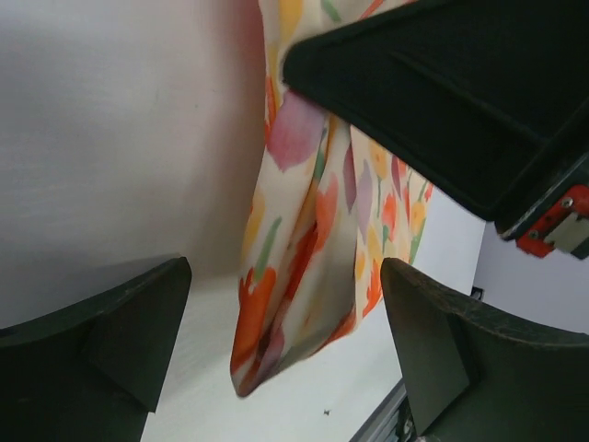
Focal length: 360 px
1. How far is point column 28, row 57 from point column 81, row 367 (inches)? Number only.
3.3
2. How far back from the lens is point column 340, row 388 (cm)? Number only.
30.6
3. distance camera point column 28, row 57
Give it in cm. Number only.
9.7
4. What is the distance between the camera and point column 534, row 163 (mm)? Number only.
90
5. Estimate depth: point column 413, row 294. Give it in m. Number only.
0.111
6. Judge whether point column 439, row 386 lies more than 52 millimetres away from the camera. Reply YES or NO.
YES
